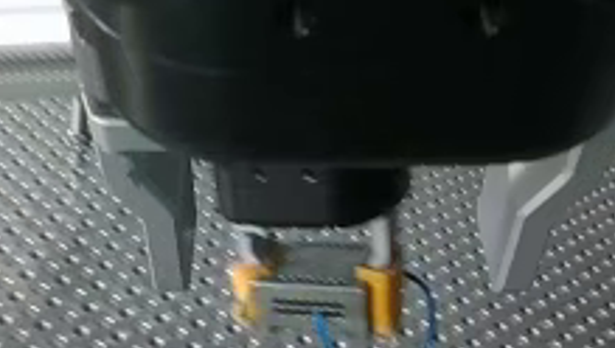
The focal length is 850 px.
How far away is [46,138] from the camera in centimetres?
61.3

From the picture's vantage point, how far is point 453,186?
66.6 centimetres

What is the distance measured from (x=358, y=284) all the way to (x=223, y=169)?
66mm

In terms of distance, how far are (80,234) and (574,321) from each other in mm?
313

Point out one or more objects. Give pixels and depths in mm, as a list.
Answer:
- connector [315,310]: 320 mm

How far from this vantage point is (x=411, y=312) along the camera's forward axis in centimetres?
51.7

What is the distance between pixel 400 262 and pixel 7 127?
39.3 cm

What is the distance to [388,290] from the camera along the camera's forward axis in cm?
31.7

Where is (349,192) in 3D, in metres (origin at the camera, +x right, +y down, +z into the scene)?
(0.014, 0.006, 0.291)

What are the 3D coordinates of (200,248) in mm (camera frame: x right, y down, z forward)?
(-67, 47, 531)

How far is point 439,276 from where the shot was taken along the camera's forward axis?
55.6 cm

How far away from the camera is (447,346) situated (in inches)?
19.45

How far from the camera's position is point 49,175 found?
57.2 centimetres

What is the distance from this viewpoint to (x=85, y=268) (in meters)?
0.49

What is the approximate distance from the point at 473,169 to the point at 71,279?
13.74 inches

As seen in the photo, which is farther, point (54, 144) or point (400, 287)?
point (54, 144)

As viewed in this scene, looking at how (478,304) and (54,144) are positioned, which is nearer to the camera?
(478,304)
